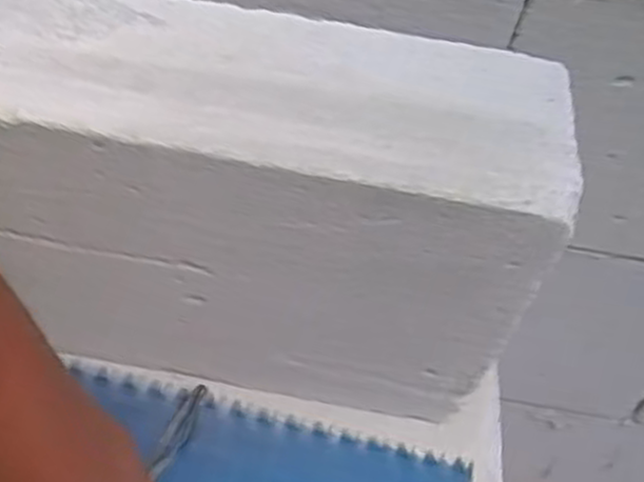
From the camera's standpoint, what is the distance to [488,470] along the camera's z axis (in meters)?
0.48

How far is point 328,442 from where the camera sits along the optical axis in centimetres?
47.6

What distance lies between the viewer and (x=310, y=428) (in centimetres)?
47.9

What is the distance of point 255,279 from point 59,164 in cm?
10.8

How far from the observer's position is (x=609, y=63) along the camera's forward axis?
17.17 inches

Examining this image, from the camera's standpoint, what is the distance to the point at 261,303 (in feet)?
1.37

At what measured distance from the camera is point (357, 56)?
1.244 feet

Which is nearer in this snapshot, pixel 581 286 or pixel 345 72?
pixel 345 72

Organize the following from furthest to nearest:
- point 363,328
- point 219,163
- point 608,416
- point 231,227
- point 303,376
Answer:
point 608,416 > point 303,376 > point 363,328 > point 231,227 > point 219,163

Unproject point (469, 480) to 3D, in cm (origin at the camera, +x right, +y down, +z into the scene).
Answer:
(7.8, 12.8, 47.2)

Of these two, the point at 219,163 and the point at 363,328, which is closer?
the point at 219,163

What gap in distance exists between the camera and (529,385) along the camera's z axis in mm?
682

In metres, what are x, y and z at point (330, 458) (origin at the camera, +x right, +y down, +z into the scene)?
(0.004, 0.119, 0.472)

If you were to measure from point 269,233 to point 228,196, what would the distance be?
1.14 inches

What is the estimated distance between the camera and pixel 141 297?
0.43 metres

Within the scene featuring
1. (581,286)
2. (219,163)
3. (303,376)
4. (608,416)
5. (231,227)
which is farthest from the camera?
(608,416)

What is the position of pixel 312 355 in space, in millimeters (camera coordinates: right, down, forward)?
(-6, 60, 450)

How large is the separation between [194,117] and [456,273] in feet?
0.44

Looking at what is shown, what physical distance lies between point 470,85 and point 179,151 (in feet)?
0.44

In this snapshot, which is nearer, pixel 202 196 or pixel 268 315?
pixel 202 196

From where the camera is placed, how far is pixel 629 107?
458 millimetres

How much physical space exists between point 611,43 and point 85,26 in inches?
10.15

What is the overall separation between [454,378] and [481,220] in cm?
13.1
